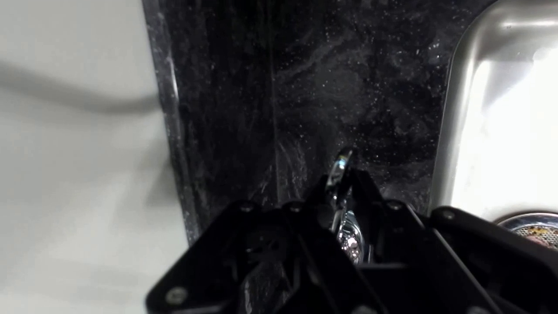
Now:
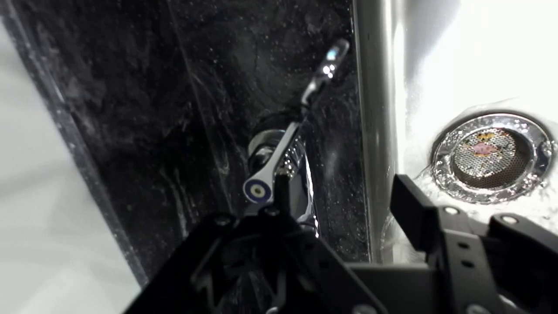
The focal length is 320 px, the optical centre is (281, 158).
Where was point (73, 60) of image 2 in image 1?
[204, 147]
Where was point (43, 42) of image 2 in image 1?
[190, 136]
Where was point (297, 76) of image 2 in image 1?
[375, 166]
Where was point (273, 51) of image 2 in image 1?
[357, 141]
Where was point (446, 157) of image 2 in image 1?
hidden
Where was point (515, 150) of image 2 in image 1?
out of view
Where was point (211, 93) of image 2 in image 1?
[290, 160]
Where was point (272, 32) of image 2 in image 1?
[360, 126]
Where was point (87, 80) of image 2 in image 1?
[209, 161]
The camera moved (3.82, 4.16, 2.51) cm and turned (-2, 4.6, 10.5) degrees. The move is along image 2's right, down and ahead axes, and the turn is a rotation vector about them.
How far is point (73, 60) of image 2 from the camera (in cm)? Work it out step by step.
In image 1: (204, 147)
Lens distortion: small
With the camera's turn undone = (204, 147) rotated by (2, -4.6, -10.5) degrees = (174, 152)
Parallax in x = 174 − 73 = 101 px
Pixels from centre = 174 − 281 = -107 px
Depth = (focal length × move right − pixels from centre × move ahead) ÷ parallax = (320 × 3.82 − (-107) × 2.51) ÷ 101 = (1222.4 − (-268.57)) ÷ 101 = 1490.97 ÷ 101 = 14.8 cm
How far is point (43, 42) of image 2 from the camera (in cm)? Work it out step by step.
In image 1: (190, 136)
Lens distortion: small
With the camera's turn undone = (190, 136) rotated by (2, -4.6, -10.5) degrees = (158, 144)
Parallax in x = 158 − 43 = 115 px
Pixels from centre = 158 − 281 = -123 px
Depth = (focal length × move right − pixels from centre × move ahead) ÷ parallax = (320 × 3.82 − (-123) × 2.51) ÷ 115 = (1222.4 − (-308.73)) ÷ 115 = 1531.13 ÷ 115 = 13.3 cm
